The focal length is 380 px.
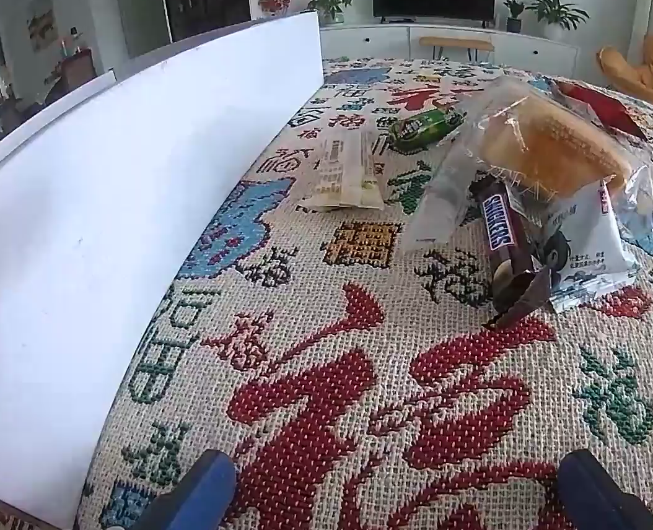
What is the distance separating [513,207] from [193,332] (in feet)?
0.550

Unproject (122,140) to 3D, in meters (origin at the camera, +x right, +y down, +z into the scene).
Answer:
(-0.098, -0.063, 0.158)

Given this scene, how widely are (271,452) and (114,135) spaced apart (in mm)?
153

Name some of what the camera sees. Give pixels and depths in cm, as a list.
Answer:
- bread (550, 148): 17.9 cm
- box (80, 263): 13.7 cm

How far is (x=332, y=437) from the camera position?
4.87 inches

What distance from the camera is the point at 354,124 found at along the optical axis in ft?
1.137

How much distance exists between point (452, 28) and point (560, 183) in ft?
8.965

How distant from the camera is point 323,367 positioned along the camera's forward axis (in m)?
0.147

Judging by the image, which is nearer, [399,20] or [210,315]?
[210,315]

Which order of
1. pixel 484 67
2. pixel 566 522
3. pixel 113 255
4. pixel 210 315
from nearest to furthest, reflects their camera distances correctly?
pixel 566 522, pixel 113 255, pixel 210 315, pixel 484 67

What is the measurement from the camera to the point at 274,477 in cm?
11.5

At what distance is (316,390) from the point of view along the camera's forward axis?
0.140m

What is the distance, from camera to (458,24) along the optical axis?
234.6 centimetres

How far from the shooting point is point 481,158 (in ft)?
0.656

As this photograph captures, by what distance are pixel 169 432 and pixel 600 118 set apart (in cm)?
45.0

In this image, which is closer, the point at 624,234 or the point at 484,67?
the point at 624,234

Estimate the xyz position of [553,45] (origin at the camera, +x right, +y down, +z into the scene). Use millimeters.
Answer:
(1454, -1664, 2033)

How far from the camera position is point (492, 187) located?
0.631 feet
